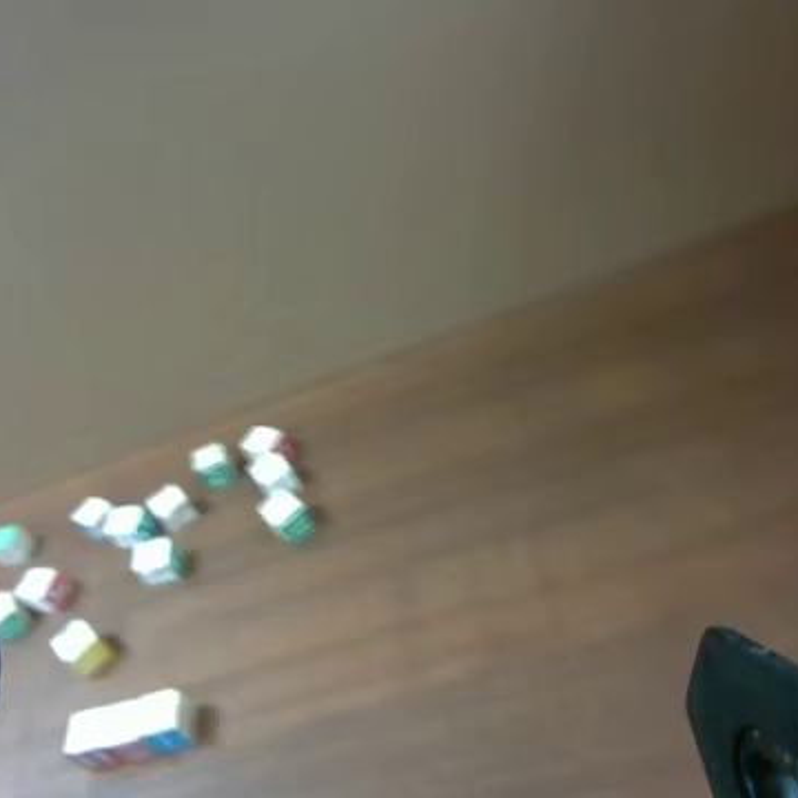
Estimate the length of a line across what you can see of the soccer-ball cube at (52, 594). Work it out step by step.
Actual span ~ 5.1 cm
Endpoints: (23, 577), (69, 604)
Span in the image = sqrt((69 - 23)**2 + (604 - 577)**2) = 53 px
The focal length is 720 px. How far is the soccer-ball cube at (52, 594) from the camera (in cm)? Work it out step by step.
Depth = focal length * actual span / span in the image = 720 * 5.1 / 53 = 69.3 cm
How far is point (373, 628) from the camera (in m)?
0.55
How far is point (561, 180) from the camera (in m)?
0.71
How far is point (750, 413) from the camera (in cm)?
57.6
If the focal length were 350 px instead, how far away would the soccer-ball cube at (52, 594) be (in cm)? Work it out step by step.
Depth = focal length * actual span / span in the image = 350 * 5.1 / 53 = 33.7 cm
